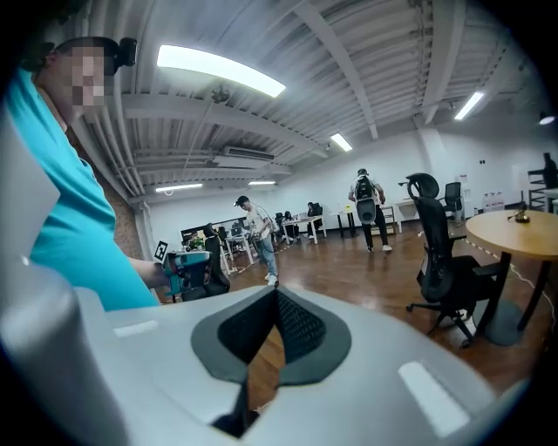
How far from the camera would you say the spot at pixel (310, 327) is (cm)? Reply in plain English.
The spot at pixel (310, 327) sits about 6.6 cm away.

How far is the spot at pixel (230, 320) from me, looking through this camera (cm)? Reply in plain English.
Around 6.2 cm.

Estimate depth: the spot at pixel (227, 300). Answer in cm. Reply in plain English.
The depth is 8.2 cm.

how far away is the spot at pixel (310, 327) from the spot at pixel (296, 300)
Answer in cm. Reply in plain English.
I get 2.0 cm.

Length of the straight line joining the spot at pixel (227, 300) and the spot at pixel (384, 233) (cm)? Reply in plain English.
I'd say 292.9 cm.

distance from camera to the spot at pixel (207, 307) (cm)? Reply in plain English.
It's 6.9 cm away.

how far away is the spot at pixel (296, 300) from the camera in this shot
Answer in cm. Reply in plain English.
Close to 8.2 cm.

